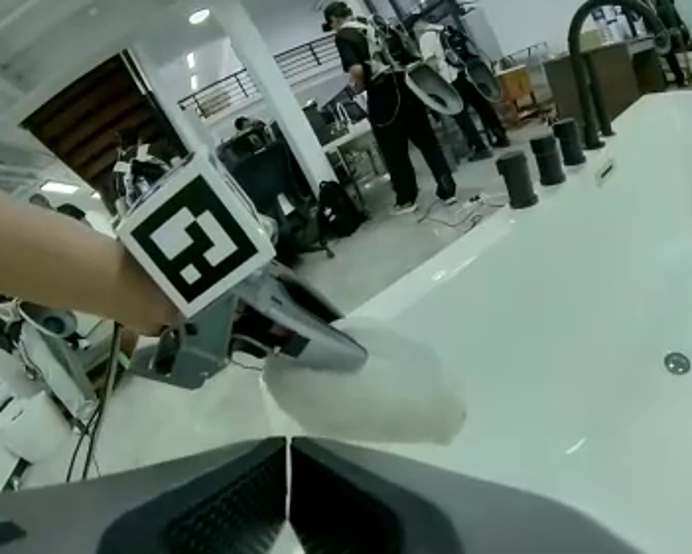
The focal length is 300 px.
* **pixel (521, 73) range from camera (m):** 3.28
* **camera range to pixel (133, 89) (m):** 2.29
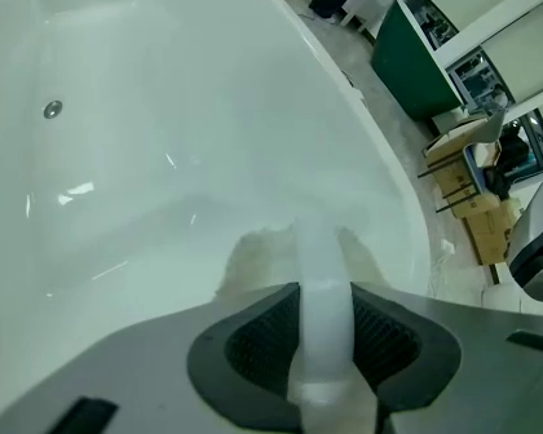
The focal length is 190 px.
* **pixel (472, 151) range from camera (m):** 0.90
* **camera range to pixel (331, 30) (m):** 1.37
